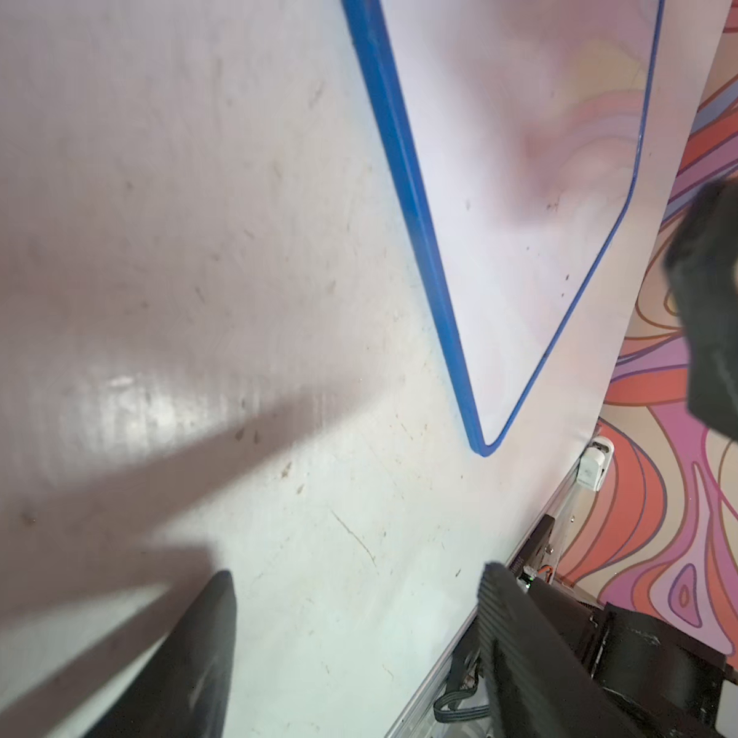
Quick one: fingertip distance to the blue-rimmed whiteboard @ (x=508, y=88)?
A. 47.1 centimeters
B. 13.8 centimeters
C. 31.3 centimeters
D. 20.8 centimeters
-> B. 13.8 centimeters
